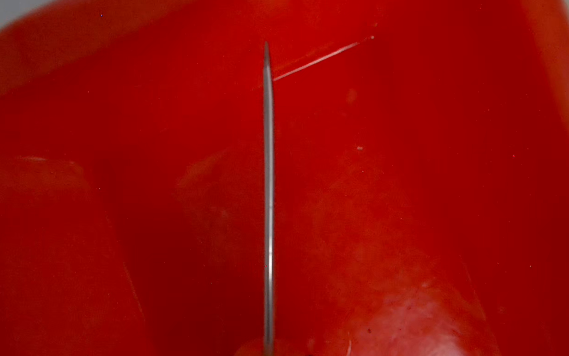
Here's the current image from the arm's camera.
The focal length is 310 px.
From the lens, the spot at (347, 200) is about 11 centimeters away.
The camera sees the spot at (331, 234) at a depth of 11 centimeters.
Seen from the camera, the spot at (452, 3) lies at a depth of 7 centimeters.
